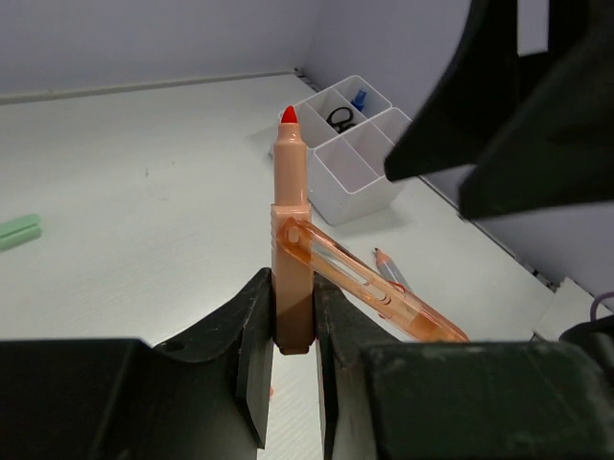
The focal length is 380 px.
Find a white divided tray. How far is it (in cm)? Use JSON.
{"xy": [352, 198], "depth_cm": 51.8}
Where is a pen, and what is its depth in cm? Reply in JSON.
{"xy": [293, 277], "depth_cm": 11.3}
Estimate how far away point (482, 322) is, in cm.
52.8
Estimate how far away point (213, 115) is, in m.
0.65
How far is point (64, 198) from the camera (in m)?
0.44
